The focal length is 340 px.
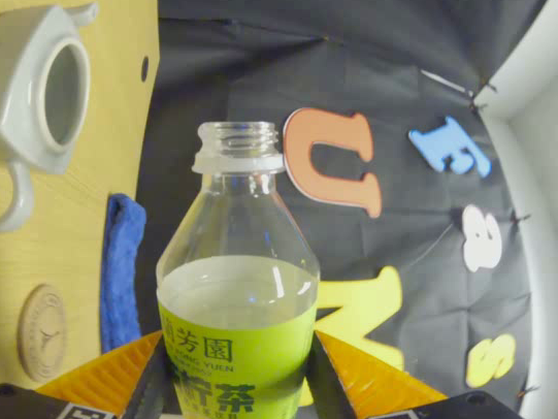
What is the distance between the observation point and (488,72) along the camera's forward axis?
119.0 centimetres

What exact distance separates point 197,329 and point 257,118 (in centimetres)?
76.0

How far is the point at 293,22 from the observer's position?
0.88 meters

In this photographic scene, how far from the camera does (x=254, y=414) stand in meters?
0.11

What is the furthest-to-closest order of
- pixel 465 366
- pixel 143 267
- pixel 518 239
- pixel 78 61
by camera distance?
pixel 518 239 → pixel 465 366 → pixel 143 267 → pixel 78 61

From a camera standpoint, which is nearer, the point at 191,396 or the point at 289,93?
the point at 191,396

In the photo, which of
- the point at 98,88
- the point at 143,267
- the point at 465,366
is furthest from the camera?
the point at 465,366

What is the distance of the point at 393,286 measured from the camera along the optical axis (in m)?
0.76

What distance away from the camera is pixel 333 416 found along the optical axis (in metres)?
0.09

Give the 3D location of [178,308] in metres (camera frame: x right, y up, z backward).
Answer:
(-0.031, -0.036, -0.098)

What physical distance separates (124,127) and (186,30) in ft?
1.82

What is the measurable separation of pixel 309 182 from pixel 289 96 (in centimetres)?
29.2

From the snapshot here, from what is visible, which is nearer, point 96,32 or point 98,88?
point 96,32

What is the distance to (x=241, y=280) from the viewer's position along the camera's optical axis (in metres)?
0.10

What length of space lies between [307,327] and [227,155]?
0.240ft

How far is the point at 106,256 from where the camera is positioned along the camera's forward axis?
385 millimetres

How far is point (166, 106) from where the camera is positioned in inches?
28.51

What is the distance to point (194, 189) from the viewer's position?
0.67m

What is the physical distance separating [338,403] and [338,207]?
2.362 feet

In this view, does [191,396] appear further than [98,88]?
No

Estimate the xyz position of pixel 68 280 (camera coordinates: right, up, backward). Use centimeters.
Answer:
(-20.3, -8.3, -27.0)

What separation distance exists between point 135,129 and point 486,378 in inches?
50.47

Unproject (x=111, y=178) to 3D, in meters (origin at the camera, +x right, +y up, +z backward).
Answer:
(-0.246, 0.051, -0.442)
